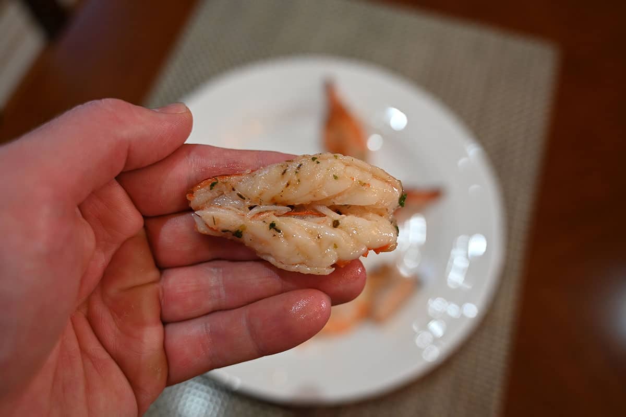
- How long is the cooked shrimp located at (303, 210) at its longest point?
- 3.8 inches.
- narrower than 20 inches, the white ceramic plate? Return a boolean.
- True
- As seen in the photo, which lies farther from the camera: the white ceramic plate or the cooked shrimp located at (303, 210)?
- The white ceramic plate.
